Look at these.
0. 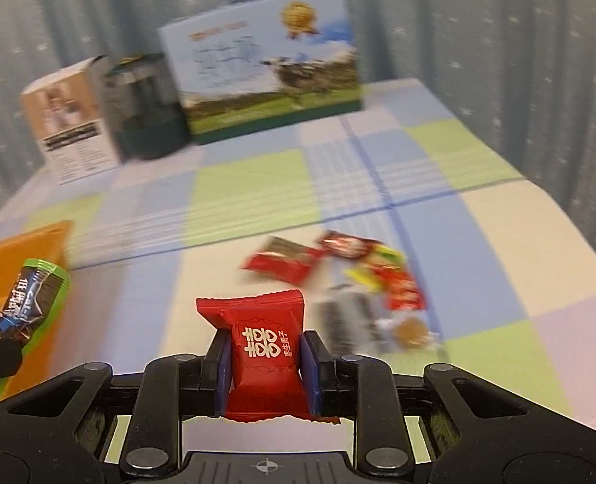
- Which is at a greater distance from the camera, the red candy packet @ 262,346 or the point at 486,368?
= point at 486,368
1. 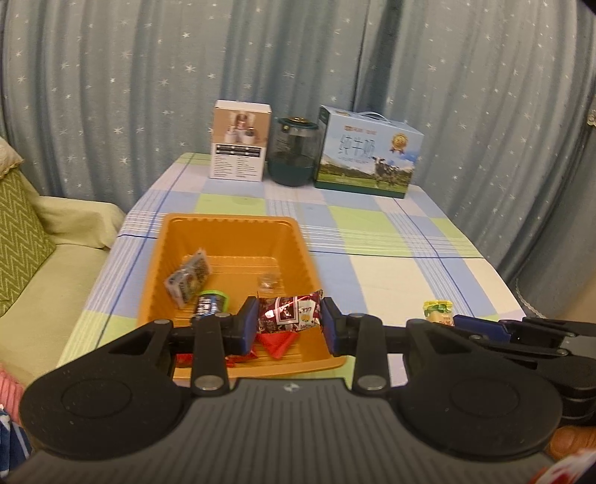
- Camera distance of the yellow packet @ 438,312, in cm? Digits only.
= 20.8
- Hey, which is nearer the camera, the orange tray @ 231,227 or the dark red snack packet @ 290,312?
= dark red snack packet
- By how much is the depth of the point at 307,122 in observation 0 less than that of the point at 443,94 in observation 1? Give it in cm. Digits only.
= 14.6
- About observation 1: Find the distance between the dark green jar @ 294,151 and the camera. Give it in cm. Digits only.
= 66.7
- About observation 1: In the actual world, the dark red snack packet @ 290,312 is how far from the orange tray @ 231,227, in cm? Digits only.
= 31.2
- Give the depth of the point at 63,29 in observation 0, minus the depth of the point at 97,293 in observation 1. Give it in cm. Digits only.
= 34.9
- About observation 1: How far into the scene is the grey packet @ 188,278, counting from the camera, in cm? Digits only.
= 34.7
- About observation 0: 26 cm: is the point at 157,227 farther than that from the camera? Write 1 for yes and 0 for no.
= 1
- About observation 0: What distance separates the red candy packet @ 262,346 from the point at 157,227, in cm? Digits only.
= 37.2
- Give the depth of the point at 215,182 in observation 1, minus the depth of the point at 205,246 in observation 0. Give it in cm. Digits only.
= 24.2
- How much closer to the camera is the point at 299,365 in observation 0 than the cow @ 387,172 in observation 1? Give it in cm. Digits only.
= 59.1
